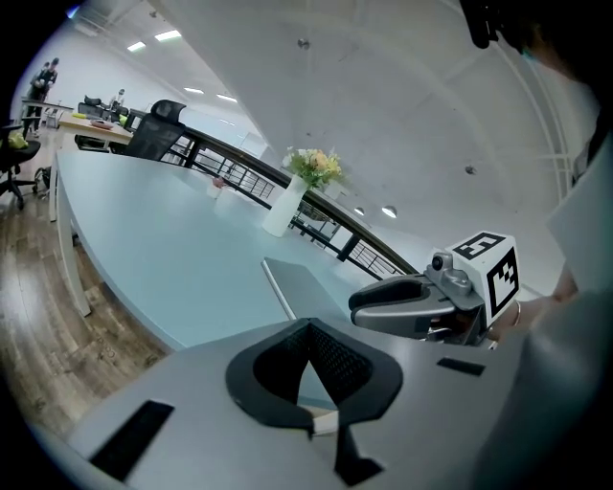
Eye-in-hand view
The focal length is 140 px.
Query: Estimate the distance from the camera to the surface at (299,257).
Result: 509 millimeters
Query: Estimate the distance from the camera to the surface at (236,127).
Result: 3948 millimeters
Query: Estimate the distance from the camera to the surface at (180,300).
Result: 131 millimeters
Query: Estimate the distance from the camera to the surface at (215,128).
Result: 3583 millimeters
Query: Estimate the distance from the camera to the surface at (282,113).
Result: 2984 millimeters
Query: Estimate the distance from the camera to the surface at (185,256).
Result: 190 millimeters
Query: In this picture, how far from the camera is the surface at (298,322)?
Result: 100 millimeters
